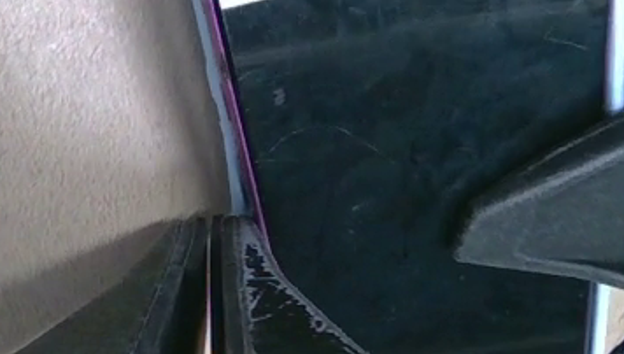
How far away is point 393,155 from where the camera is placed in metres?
0.141

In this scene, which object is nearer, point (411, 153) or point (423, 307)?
point (411, 153)

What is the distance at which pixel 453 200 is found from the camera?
151 mm

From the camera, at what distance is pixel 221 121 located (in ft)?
0.444

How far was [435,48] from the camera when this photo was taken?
0.130 metres

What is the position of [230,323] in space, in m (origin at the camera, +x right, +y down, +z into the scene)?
(-0.010, 0.017, 0.092)

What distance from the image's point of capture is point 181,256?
0.118 m

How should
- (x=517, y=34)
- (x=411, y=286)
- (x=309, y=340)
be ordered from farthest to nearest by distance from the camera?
1. (x=411, y=286)
2. (x=517, y=34)
3. (x=309, y=340)

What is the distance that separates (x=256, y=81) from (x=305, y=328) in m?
0.049

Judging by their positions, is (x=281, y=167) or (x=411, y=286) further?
(x=411, y=286)

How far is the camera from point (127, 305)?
9.6 cm

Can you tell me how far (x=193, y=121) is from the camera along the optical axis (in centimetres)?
14.2

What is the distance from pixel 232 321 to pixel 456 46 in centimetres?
6.6

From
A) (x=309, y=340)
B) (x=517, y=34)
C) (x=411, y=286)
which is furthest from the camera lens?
(x=411, y=286)

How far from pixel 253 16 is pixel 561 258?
82mm

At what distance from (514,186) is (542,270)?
2.1 centimetres

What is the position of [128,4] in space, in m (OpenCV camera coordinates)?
(-0.031, -0.029, 0.123)

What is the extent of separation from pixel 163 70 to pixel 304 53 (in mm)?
27

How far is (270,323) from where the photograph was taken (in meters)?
0.092

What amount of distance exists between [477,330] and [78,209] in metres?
0.091

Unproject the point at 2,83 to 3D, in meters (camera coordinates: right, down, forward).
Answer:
(-0.049, -0.015, 0.114)

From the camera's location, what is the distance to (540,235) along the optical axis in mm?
152

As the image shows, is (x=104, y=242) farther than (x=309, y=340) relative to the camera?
Yes
